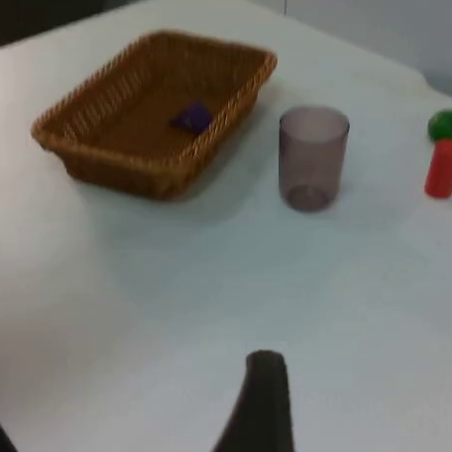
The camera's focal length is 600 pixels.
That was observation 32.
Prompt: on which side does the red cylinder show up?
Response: right

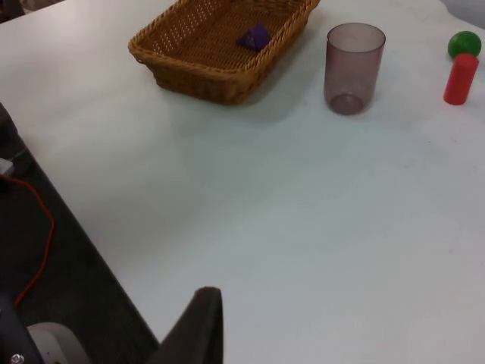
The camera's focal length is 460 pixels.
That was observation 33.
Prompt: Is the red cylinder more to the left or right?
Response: right

